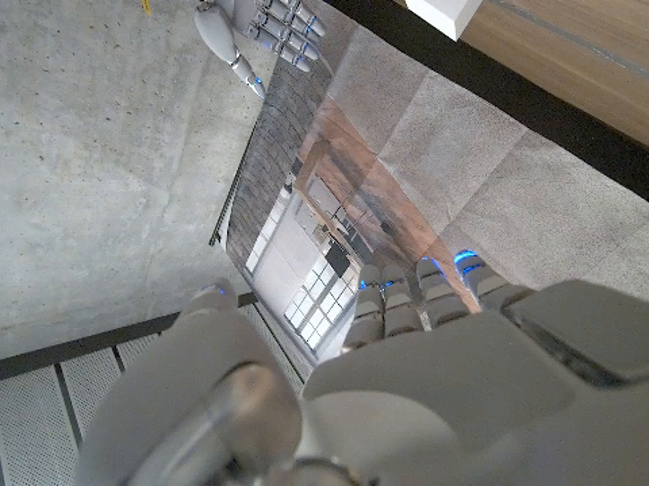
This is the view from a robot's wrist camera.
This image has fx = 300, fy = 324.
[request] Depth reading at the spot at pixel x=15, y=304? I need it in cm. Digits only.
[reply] 103.2
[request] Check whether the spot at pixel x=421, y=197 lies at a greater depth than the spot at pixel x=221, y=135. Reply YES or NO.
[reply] NO
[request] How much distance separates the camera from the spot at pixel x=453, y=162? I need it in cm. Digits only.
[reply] 61.9
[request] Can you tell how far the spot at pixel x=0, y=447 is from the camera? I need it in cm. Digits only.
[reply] 96.5
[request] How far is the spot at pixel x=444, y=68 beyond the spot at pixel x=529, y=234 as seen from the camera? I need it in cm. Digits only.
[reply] 10.7
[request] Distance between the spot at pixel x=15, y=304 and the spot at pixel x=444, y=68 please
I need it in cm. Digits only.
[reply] 148.9
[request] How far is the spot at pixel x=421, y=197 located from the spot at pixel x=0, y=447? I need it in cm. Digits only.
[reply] 151.5
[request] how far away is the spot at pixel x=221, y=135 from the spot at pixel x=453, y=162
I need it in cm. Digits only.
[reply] 83.2
